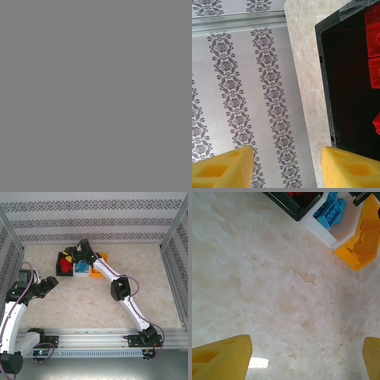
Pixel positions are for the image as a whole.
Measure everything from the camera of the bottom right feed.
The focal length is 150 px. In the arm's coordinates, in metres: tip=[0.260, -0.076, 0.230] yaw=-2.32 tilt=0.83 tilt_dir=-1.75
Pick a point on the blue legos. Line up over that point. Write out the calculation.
Blue legos: pixel (330, 211)
Where the gripper would land: (219, 302)
Offset right in the picture ≈ 0.214 m
Offset up in the picture ≈ 0.195 m
Picture right, in the arm's axes = (cos(yaw), sin(yaw)) = (cos(-2.32), sin(-2.32)) = (-0.681, -0.732)
Picture up, in the arm's axes = (-sin(yaw), cos(yaw)) = (0.732, -0.681)
Move = offset right * picture right + offset up * picture up = 0.214 * (-0.681, -0.732) + 0.195 * (0.732, -0.681) = (-0.003, -0.289) m
New position = tip + move = (0.260, -0.076) + (-0.003, -0.289) = (0.257, -0.365) m
Distance to move = sqrt((-0.003)^2 + (-0.289)^2) = 0.289 m
Lined up before the move (within 0.02 m)? 0.289 >= 0.02, so no
